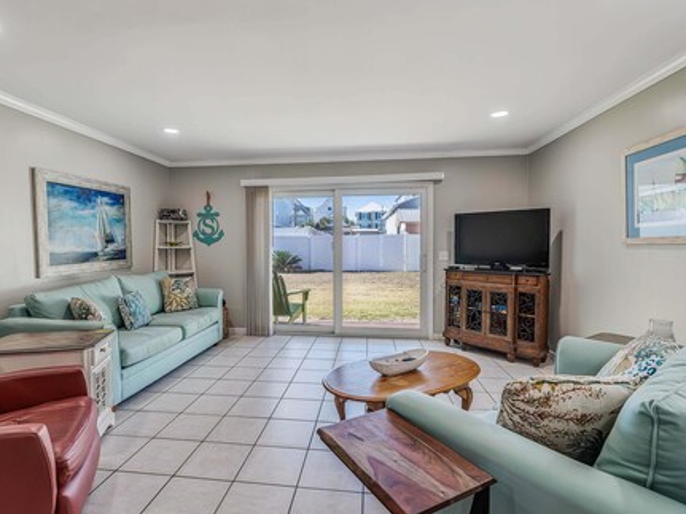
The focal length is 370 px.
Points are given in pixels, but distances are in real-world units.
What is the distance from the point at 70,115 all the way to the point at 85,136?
415mm

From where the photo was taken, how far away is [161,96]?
274 cm

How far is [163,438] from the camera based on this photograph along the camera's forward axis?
238cm

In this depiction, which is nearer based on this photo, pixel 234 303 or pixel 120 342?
pixel 120 342

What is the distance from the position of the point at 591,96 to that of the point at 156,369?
13.7ft

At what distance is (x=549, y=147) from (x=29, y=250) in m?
5.03

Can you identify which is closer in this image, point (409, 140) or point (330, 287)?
point (409, 140)

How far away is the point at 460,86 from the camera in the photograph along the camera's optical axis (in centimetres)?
269

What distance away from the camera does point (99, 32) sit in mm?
1894

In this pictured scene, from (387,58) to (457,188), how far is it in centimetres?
265

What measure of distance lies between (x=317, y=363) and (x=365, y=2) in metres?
3.14

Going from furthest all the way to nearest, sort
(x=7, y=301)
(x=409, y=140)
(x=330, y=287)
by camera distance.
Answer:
(x=330, y=287), (x=409, y=140), (x=7, y=301)

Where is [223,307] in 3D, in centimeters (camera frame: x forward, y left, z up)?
(466, 155, -65)

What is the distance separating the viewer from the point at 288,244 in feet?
16.4

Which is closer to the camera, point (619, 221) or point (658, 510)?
point (658, 510)

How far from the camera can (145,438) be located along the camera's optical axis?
7.78ft

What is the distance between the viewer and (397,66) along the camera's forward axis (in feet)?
7.71

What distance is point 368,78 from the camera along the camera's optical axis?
252cm

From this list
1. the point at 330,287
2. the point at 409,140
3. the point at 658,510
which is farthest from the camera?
the point at 330,287

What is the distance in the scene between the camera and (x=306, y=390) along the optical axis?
3.14 metres

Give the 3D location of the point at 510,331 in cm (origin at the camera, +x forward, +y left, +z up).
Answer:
(381, -168, -76)

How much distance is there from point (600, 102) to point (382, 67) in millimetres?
1912

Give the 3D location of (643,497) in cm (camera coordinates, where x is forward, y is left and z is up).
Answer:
(79, -62, -50)
